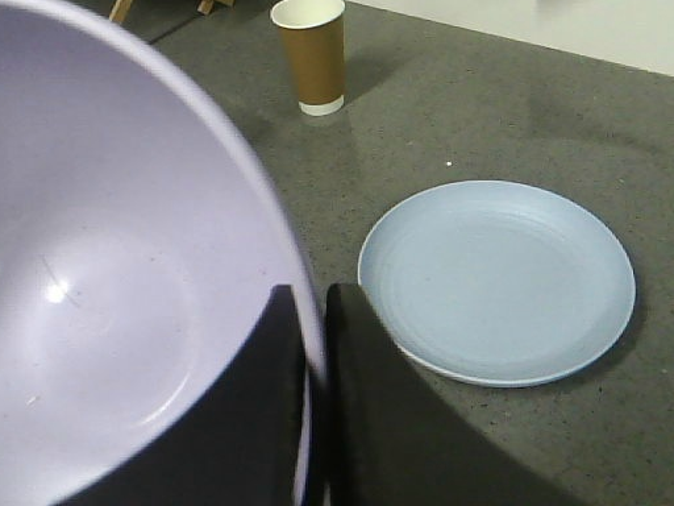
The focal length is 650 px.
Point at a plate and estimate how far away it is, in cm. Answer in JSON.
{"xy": [502, 287], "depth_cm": 55.0}
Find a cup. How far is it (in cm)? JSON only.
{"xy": [315, 25], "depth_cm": 72.2}
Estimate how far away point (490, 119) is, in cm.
75.6
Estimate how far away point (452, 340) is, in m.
0.52
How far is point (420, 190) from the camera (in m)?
0.67
